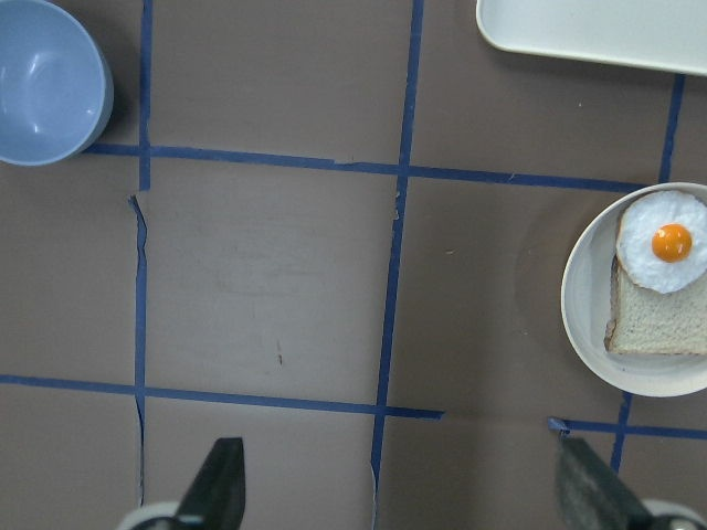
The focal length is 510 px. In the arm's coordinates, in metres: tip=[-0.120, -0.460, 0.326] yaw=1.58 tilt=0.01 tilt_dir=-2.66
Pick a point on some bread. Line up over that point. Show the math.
Bread: at (654, 322)
Spot straight below the gripper: (374, 291)
Offset right in the picture: about 0.256 m
Offset up in the picture: about -0.032 m
Picture right, in the arm's axes = (cos(yaw), sin(yaw)) = (cos(1.58), sin(1.58)) = (-0.009, 1.000)
Picture up, in the arm's axes = (-sin(yaw), cos(yaw)) = (-1.000, -0.009)
Move = offset right * picture right + offset up * picture up = 0.256 * (-0.009, 1.000) + (-0.032) * (-1.000, -0.009) = (0.030, 0.256) m
New position = tip + move = (-0.120, -0.460) + (0.030, 0.256) = (-0.090, -0.204) m
Distance to move = sqrt(0.030^2 + 0.256^2) = 0.258 m
Already lined up (within 0.02 m)? 0.258 >= 0.02, so no
